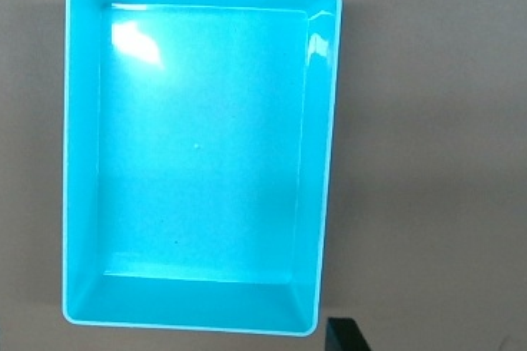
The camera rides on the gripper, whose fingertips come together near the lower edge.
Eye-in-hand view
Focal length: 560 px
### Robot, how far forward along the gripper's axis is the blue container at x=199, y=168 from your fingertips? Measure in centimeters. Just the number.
44.2

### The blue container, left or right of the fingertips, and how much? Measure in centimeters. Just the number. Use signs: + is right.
1.3

